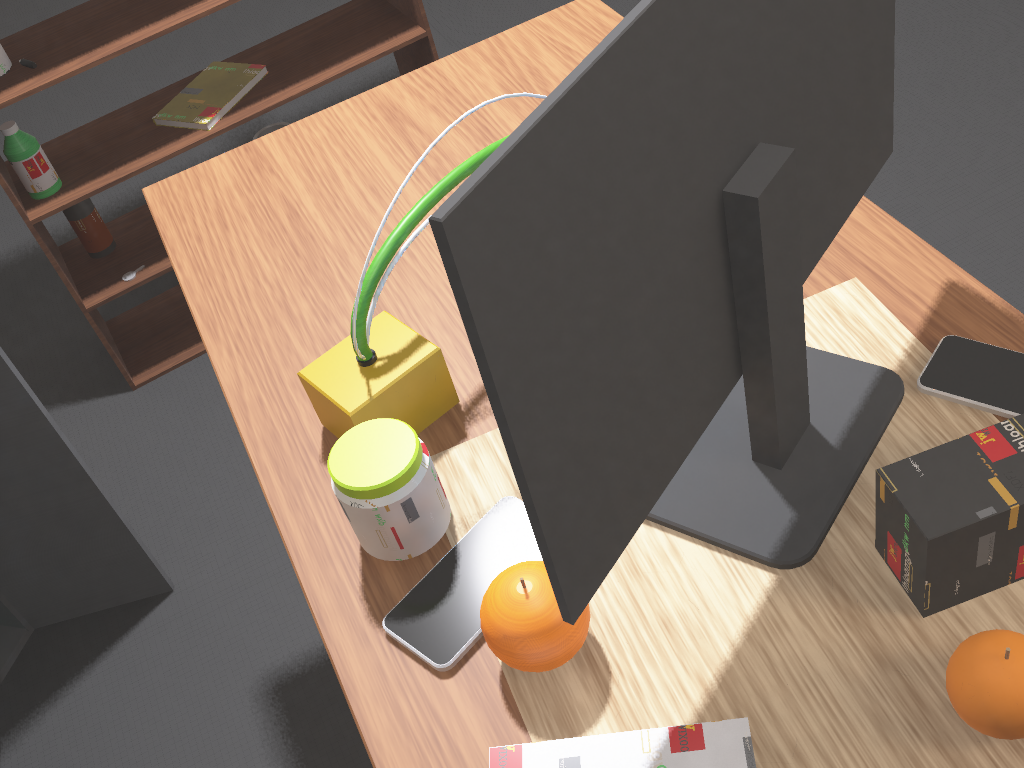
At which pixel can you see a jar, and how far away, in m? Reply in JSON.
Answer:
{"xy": [389, 489], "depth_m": 0.890}

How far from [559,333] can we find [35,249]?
2596 millimetres

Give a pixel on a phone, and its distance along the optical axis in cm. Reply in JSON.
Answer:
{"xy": [460, 587], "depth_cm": 91.0}

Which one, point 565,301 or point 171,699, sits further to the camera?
point 171,699

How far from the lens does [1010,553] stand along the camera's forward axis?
0.79 metres

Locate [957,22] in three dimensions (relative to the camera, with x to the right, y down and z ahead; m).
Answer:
(1.045, -0.848, 2.714)

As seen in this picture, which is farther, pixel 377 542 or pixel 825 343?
pixel 825 343

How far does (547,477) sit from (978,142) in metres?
2.04

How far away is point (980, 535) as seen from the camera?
76.4 centimetres

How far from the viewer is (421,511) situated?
3.014 feet

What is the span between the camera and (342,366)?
3.371 ft

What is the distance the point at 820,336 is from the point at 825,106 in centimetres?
24.0

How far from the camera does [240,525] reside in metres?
2.09

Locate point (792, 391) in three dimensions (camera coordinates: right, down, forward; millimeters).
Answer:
(216, 6, 889)

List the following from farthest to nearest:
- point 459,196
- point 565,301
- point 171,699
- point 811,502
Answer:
point 171,699 → point 811,502 → point 565,301 → point 459,196

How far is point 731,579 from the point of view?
871mm

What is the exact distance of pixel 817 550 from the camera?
868 mm

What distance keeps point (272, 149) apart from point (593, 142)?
0.94 m

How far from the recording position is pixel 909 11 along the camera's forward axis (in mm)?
2791
